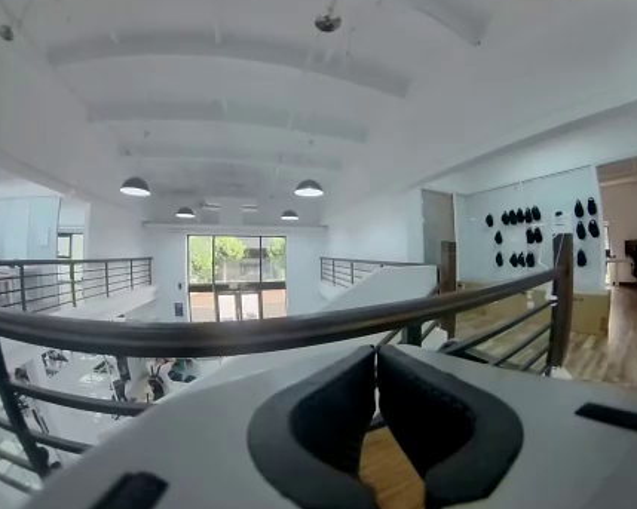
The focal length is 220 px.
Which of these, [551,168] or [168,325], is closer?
[168,325]

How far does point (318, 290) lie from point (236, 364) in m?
5.180

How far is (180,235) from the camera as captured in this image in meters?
6.750

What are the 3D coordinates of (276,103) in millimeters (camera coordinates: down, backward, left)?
(-2585, -3467, 824)

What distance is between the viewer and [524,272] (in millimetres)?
2785

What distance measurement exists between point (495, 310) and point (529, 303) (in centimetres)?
67.0

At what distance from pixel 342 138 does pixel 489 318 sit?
4433 mm

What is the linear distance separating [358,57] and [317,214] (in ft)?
15.729

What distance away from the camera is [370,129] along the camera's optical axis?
158.58 inches

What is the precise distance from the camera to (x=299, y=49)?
7.574ft

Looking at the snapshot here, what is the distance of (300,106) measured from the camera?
11.579ft

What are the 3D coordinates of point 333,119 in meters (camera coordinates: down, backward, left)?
(-2.594, -3.895, -0.196)

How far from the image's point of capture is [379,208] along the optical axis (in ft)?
13.802

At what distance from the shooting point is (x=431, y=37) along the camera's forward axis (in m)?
1.746

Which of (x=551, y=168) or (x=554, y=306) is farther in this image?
(x=551, y=168)

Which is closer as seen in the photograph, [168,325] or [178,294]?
[168,325]

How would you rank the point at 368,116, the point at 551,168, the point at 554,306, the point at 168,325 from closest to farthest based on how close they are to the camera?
the point at 168,325
the point at 554,306
the point at 551,168
the point at 368,116

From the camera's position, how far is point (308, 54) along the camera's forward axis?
2.383 m

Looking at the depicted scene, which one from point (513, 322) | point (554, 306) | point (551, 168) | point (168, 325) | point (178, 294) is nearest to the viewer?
point (168, 325)

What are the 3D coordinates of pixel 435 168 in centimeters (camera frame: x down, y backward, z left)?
(-116.0, -257.4, -153.2)

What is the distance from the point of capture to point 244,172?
5.801 meters

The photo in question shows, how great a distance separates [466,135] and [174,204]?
7.328 m

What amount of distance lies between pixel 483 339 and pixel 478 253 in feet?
12.692
